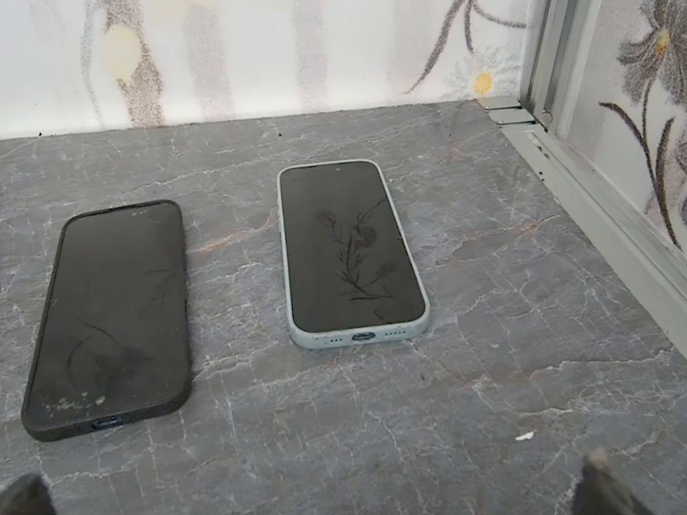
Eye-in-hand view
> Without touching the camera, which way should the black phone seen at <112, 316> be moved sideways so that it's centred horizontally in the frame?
right
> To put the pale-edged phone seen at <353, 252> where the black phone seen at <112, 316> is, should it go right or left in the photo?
left
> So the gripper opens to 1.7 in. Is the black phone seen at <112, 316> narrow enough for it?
no
